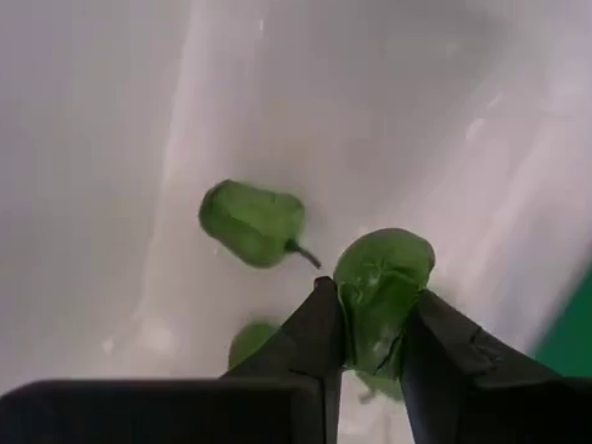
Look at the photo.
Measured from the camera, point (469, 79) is 13 cm away.
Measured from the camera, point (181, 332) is 20 cm away.
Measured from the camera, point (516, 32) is 13 cm away.
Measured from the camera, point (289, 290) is 18 cm away.
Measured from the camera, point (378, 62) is 14 cm away.
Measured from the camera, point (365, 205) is 16 cm away.
